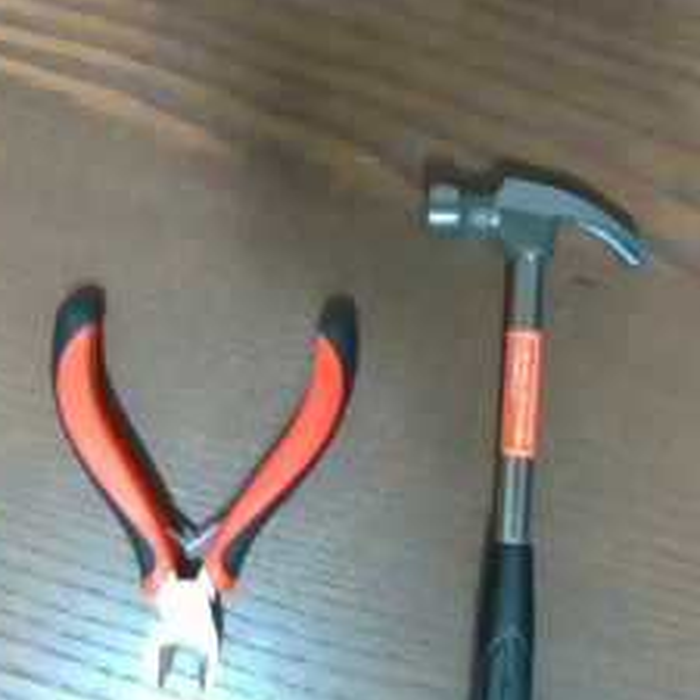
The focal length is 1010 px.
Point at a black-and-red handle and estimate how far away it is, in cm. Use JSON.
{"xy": [297, 452], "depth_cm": 27.8}
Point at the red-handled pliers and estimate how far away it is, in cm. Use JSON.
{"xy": [188, 555], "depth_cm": 27.7}
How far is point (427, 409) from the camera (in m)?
0.29
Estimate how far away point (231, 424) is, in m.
0.29
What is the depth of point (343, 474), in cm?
28.9
